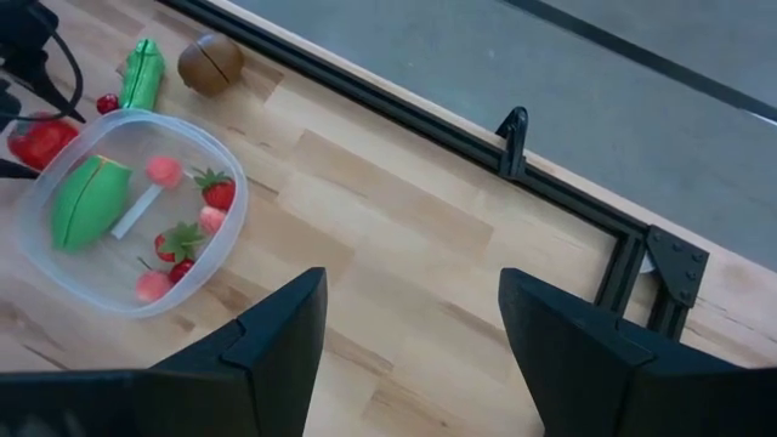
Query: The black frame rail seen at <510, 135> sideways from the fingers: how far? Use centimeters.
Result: 11 right
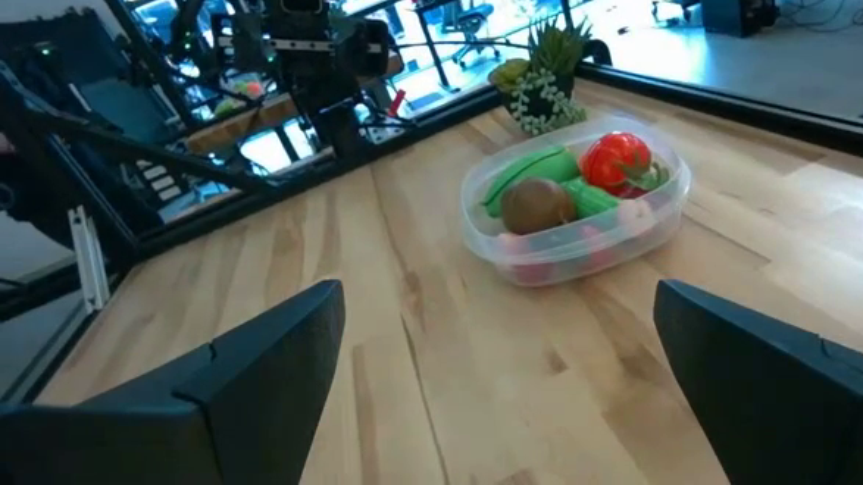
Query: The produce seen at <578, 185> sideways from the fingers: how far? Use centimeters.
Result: 8 right
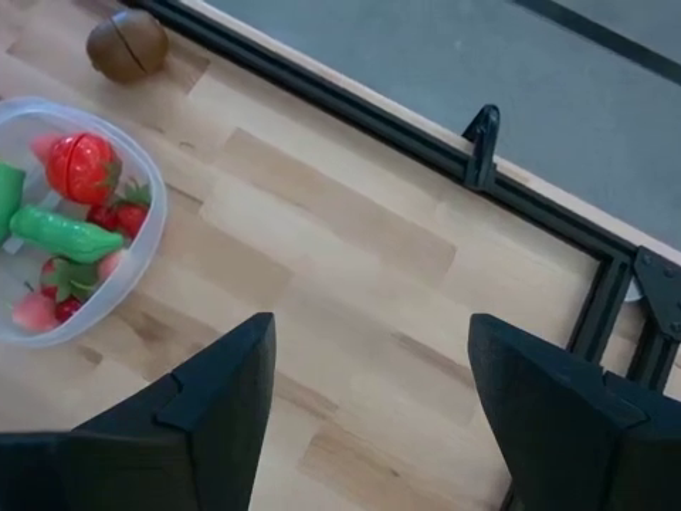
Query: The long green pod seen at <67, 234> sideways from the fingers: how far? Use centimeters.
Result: 21 left
